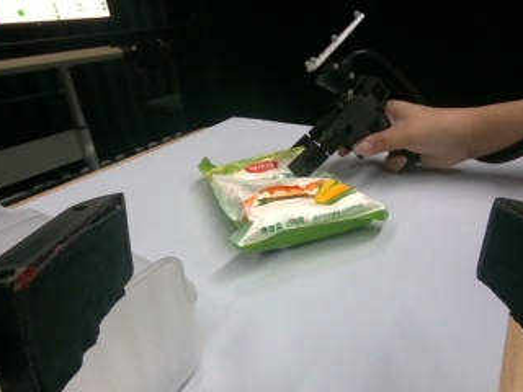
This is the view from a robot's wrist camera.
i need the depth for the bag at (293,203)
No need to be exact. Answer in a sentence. As far as I can tell, the bag at (293,203) is 30 centimeters from the camera.
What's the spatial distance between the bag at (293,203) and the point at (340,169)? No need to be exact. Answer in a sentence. Between the bag at (293,203) and the point at (340,169), the distance is 18 centimeters.
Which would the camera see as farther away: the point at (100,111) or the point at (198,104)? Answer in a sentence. Of the point at (100,111) and the point at (198,104), the one sitting further away is the point at (100,111).
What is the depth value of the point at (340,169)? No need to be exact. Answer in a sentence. From the lens, the point at (340,169) is about 46 centimeters away.
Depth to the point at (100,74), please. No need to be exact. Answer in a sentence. The z-distance from the camera to the point at (100,74) is 224 centimeters.
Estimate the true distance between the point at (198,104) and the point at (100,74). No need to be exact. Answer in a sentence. In the real scene, the point at (198,104) and the point at (100,74) are separated by 111 centimeters, point to point.
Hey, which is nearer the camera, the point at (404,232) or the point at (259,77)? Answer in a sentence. From the camera's viewpoint, the closer of the point at (404,232) and the point at (259,77) is the point at (404,232).
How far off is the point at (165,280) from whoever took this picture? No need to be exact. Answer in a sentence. The depth of the point at (165,280) is 16 centimeters.
